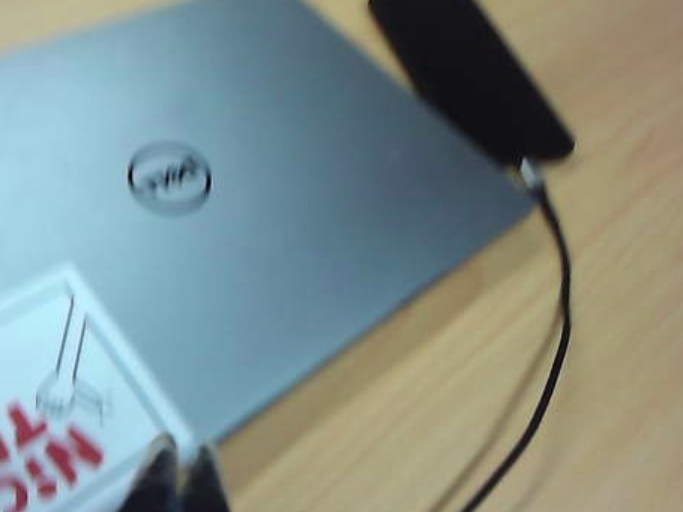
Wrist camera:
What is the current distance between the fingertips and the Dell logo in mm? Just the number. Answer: 236
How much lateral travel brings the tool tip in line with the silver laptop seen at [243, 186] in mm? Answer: right 5
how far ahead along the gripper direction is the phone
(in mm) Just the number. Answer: 368
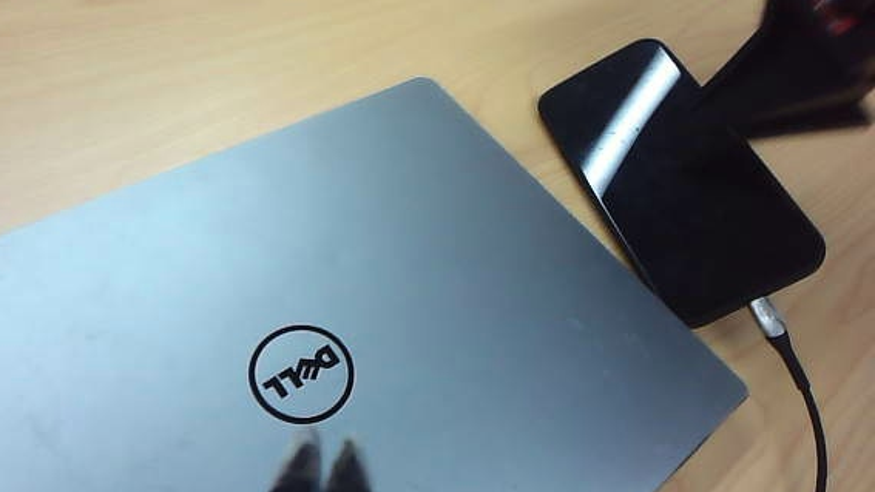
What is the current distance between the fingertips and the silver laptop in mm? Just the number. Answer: 208
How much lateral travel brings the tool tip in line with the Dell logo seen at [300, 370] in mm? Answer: left 28
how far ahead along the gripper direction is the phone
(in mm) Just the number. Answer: 239
